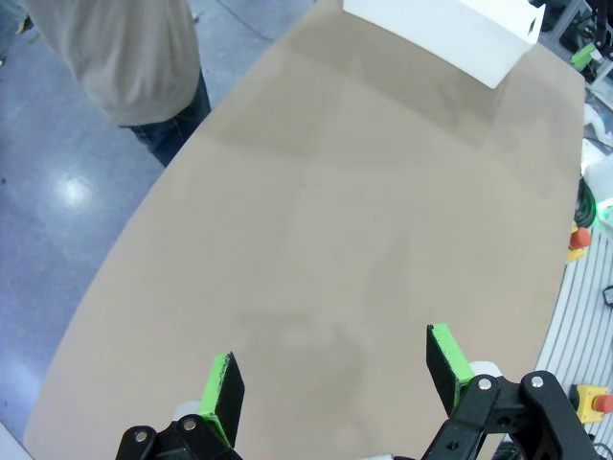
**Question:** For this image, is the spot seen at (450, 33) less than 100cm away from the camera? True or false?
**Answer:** True

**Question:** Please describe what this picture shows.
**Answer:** The picture shows a two-fingered gripper with black and green fingertips above a tan table, with a white box-like object at the far edge and a partly visible person standing to the left.

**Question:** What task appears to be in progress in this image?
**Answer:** No definite task is evident, as the gripper is open and empty above a largely bare table.

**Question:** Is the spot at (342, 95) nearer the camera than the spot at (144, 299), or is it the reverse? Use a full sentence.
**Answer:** In the comparison between the spot at (342, 95) and the spot at (144, 299), the closer to the camera is the spot at (144, 299).

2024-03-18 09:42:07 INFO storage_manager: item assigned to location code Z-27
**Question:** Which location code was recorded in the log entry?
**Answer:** Z-27

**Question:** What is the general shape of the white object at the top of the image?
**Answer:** Rectangular and box-like

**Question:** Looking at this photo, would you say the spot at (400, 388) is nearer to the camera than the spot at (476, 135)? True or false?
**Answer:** True

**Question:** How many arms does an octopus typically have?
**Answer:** Eight arms

